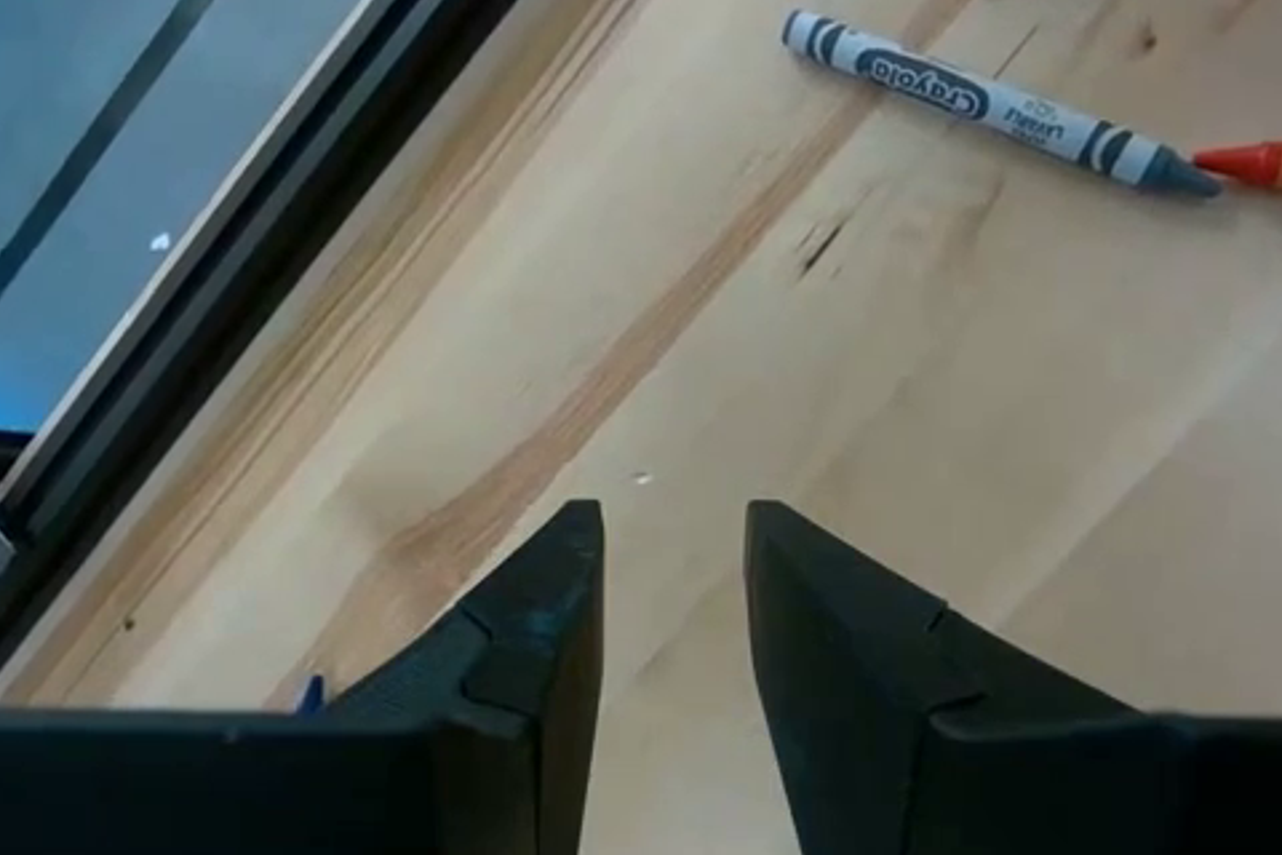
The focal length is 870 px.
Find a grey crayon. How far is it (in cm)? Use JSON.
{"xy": [1040, 121], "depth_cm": 17.0}
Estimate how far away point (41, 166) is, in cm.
167.0
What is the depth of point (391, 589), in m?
0.214
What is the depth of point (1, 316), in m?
1.647
